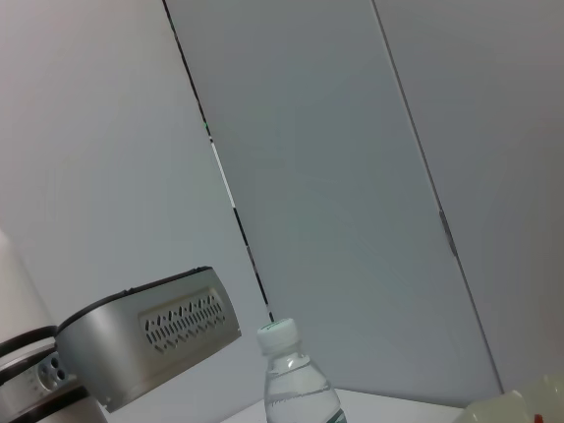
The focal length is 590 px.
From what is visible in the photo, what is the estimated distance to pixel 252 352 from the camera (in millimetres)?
912

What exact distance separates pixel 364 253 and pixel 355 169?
0.337 ft

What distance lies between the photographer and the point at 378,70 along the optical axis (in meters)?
0.599

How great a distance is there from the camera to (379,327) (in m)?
0.721

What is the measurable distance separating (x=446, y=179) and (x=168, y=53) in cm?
51.7

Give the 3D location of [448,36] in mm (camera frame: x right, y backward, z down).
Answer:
(145, -521, -152)

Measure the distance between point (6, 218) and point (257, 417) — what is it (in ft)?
1.402

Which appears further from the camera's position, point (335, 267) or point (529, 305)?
point (335, 267)

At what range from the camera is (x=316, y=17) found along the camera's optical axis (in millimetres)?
650

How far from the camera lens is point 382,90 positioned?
60.1 centimetres

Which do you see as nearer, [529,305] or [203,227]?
[529,305]

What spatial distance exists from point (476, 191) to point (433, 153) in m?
0.056

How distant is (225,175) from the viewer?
0.921m

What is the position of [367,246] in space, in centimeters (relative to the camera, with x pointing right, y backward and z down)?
(10.1, -69.3, 4.1)

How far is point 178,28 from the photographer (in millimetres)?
905

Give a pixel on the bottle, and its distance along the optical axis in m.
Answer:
(302, 404), 0.451 m

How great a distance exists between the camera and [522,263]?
0.527 meters

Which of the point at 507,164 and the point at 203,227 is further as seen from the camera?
the point at 203,227
